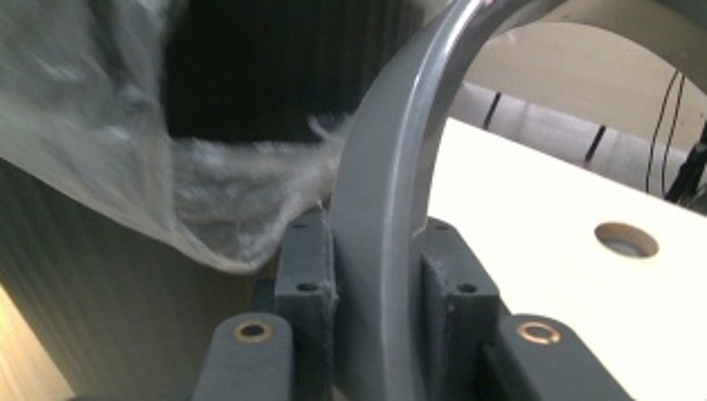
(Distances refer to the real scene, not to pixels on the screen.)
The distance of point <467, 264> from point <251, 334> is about 0.037 metres.
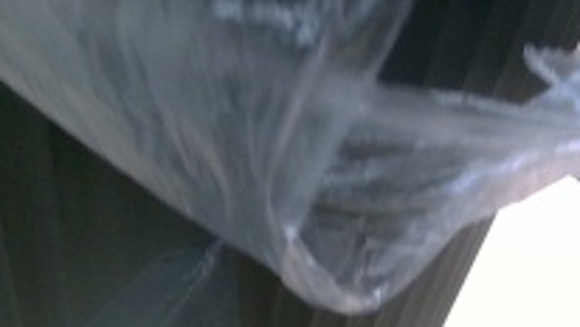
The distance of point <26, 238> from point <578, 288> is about 0.359 metres.
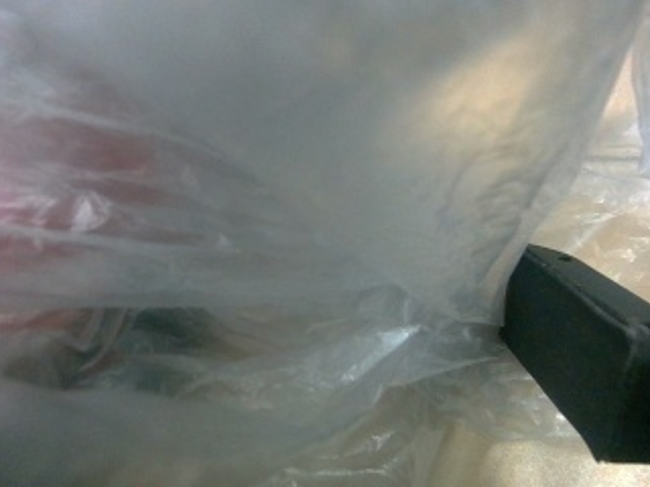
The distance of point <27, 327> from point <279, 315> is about 0.047 metres.
